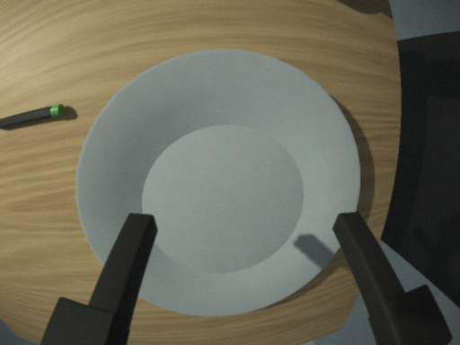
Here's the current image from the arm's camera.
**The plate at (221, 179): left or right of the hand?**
left

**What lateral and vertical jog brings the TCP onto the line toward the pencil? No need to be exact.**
left by 17 centimetres, then up by 5 centimetres

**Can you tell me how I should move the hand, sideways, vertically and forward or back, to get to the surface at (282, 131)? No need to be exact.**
right by 3 centimetres, then up by 2 centimetres, then forward by 8 centimetres

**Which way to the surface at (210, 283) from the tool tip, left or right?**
left

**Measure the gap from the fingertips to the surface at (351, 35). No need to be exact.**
19 centimetres

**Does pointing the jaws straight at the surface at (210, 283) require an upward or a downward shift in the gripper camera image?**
down

